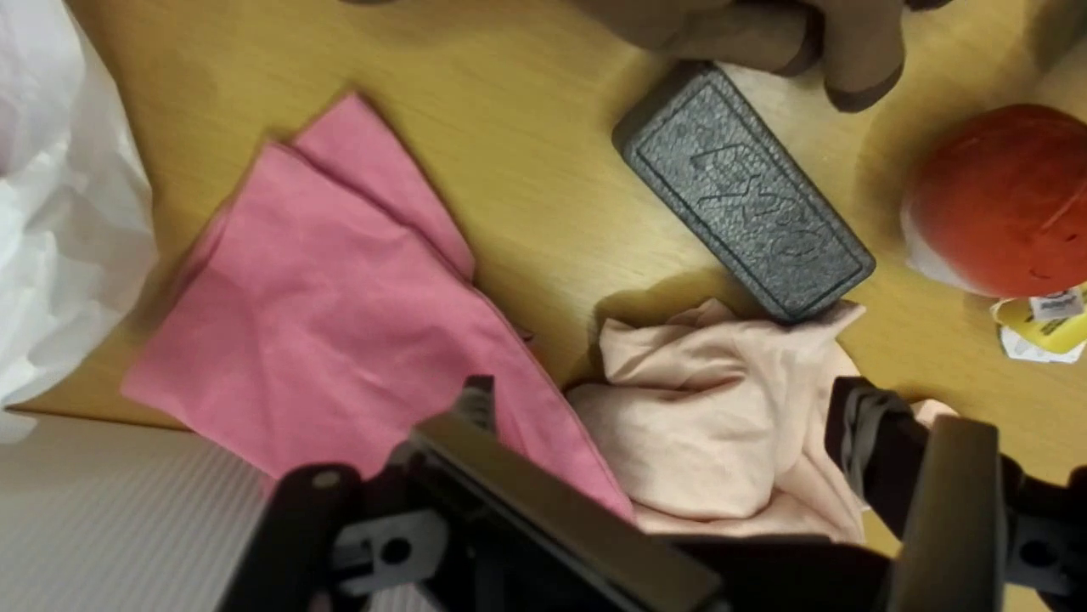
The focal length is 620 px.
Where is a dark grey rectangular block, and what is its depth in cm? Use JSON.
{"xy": [700, 147], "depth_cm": 25.3}
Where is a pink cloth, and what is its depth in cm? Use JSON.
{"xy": [318, 345], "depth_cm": 29.7}
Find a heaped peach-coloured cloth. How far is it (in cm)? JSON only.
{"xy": [703, 417], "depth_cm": 29.9}
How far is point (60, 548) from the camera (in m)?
0.272
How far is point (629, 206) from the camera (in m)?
0.294
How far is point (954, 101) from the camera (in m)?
0.271
